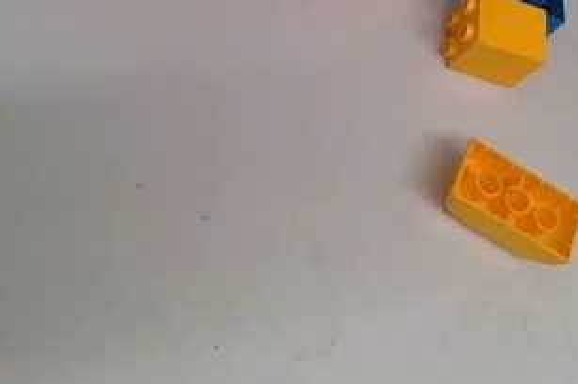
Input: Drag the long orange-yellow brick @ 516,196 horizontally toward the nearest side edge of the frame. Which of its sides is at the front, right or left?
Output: right
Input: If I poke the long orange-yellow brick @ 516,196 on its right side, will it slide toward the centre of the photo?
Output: yes
